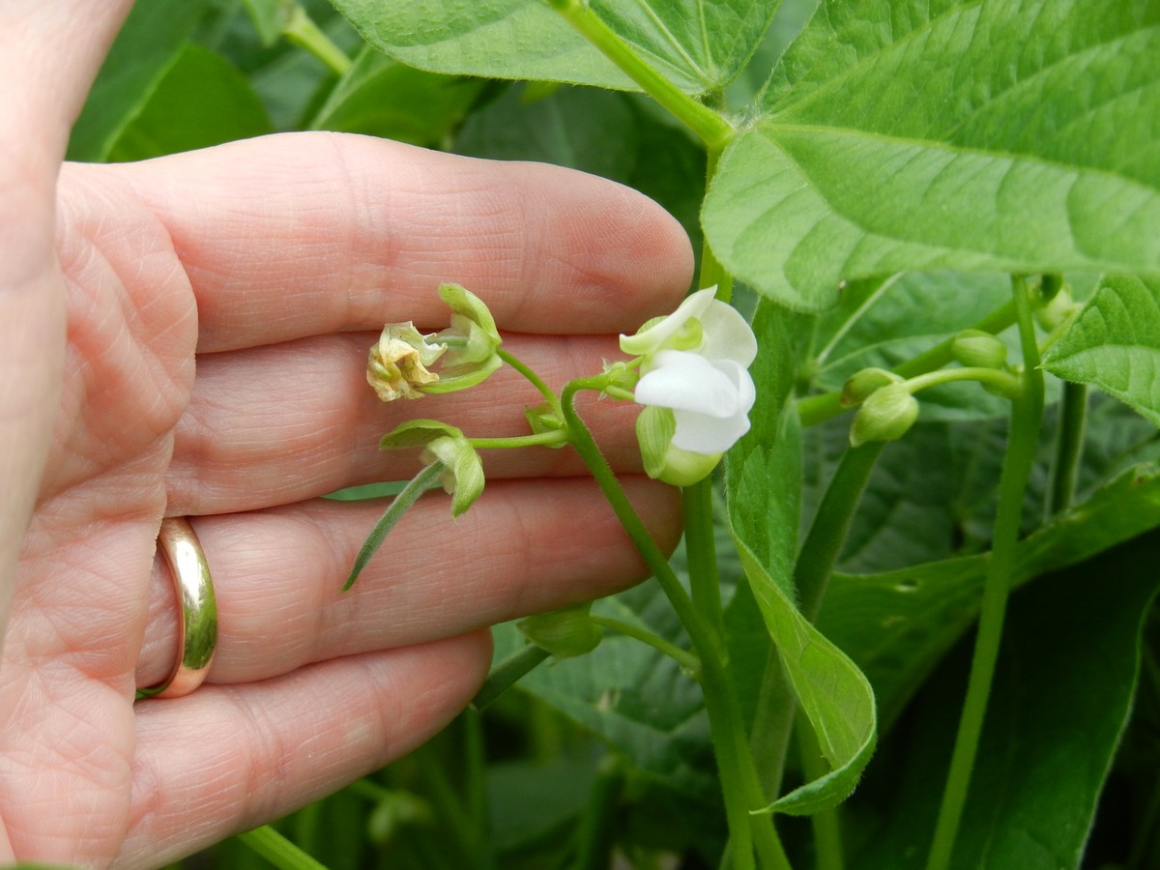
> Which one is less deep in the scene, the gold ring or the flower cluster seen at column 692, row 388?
I'd say the flower cluster.
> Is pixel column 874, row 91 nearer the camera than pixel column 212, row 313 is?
Yes.
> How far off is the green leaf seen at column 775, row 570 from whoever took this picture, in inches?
The depth is 8.0 inches.
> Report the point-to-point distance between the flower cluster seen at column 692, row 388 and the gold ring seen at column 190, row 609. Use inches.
I get 3.2 inches.
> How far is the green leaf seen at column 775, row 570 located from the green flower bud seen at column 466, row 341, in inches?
About 1.7 inches apart.
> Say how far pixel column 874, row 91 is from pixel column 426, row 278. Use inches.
I'd say 2.6 inches.
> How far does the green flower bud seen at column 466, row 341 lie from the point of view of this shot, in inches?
Close to 8.0 inches.
